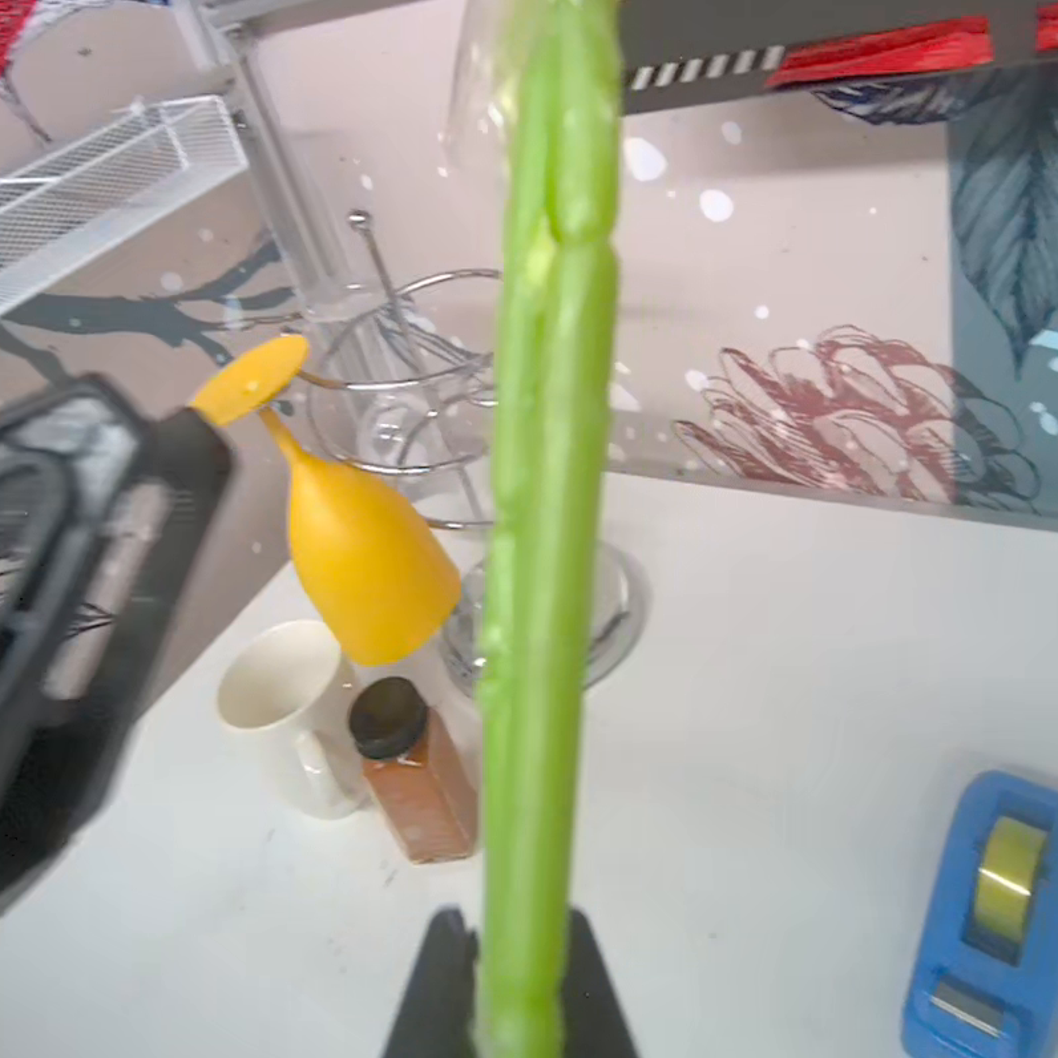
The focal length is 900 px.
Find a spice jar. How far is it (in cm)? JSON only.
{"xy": [412, 762], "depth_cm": 48.0}
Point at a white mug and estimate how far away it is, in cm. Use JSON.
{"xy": [289, 667], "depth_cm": 57.7}
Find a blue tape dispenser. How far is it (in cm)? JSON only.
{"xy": [1014, 900], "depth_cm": 37.1}
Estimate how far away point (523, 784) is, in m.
0.065
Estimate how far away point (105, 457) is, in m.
0.134
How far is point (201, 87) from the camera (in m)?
0.757
